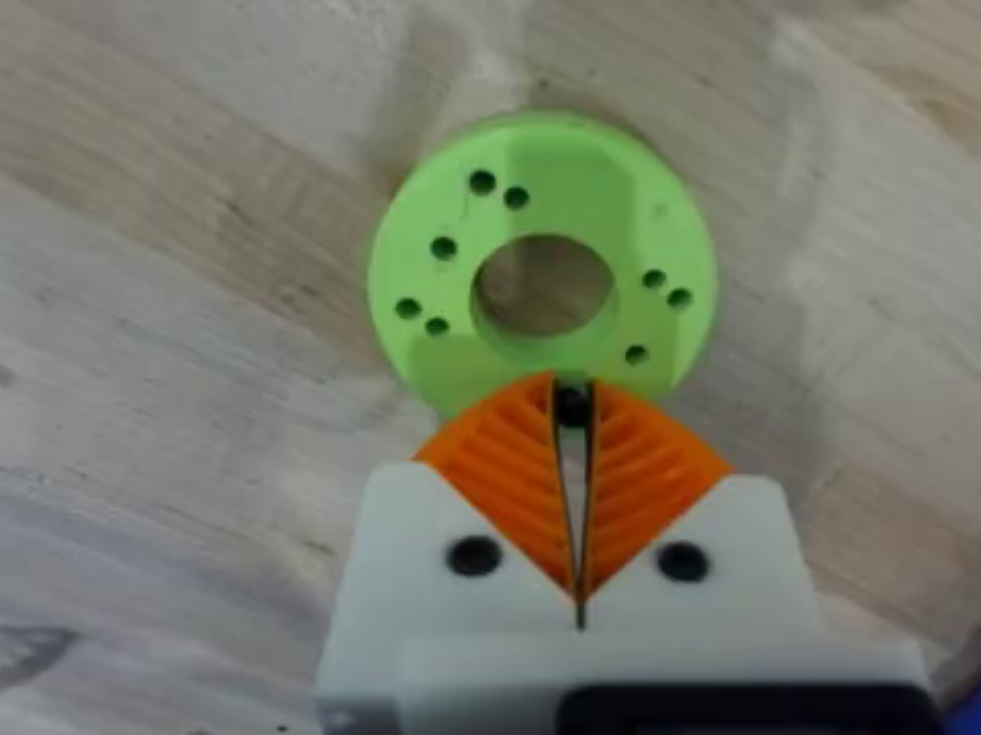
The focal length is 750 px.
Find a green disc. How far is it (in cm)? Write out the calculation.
Location: (544, 174)
Opposite edges: (371, 274), (709, 245)
Size in the image = √((709 - 371)² + (274 - 245)²) = 339 px
Actual size ≈ 8.2 cm
Distance = focal length × actual size / size in the image = 750 × 8.2 / 339 = 18.1 cm
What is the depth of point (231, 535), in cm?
24.7
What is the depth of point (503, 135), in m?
0.172
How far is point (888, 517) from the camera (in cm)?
25.2
